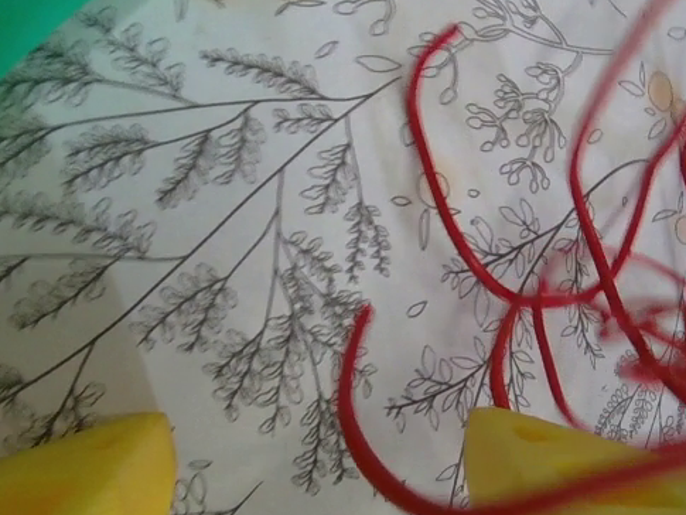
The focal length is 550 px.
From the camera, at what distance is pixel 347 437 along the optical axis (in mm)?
111

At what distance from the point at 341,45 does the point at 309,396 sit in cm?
7.6

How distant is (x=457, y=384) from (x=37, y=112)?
0.330ft

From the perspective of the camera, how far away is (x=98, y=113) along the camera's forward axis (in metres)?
0.10

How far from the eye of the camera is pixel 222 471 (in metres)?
0.10

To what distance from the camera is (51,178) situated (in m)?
0.09

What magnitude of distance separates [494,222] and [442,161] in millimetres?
20

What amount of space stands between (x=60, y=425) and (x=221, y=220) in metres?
0.04

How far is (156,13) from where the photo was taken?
0.337 feet

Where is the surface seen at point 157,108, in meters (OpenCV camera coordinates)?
(-0.035, -0.028, 0.101)

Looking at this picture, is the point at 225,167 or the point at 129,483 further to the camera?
the point at 225,167

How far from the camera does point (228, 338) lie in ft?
0.34

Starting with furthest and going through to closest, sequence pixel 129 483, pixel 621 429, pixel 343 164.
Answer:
1. pixel 621 429
2. pixel 343 164
3. pixel 129 483

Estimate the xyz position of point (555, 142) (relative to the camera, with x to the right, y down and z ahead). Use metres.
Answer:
(0.056, -0.031, 0.148)

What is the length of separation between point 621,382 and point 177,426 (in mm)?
114

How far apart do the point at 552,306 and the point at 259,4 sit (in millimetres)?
99

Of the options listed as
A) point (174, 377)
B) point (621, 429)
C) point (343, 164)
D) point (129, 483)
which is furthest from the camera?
point (621, 429)

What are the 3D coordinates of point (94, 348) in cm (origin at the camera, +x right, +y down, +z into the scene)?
(-4.3, 1.6, 9.2)

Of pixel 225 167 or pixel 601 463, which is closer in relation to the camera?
pixel 601 463

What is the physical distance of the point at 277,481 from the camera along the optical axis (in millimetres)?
104

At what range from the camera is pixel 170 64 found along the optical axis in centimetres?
10.3

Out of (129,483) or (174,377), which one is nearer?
(129,483)

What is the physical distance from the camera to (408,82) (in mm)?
128
